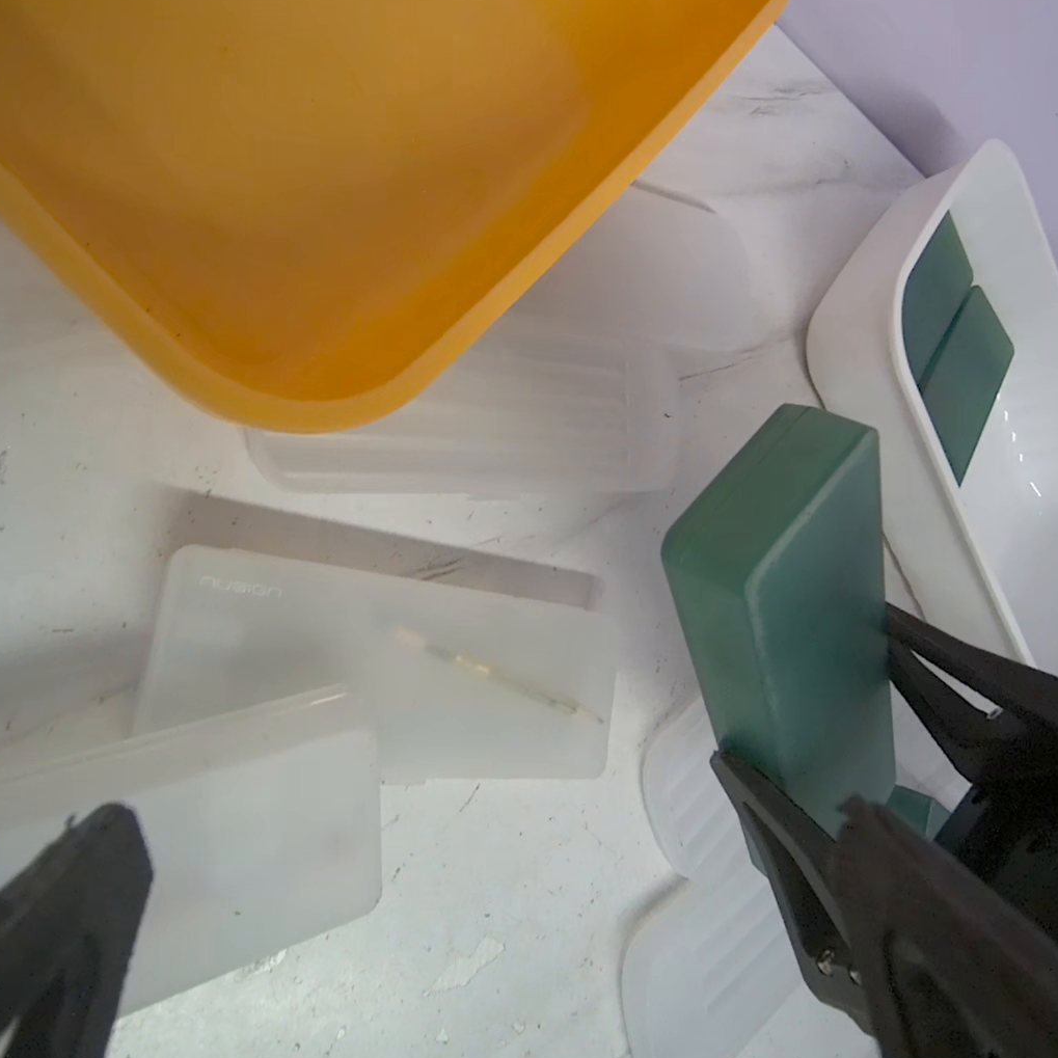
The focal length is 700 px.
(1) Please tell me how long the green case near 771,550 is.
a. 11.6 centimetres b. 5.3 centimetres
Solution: a
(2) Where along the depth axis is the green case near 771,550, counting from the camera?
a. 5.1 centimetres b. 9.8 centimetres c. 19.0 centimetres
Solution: c
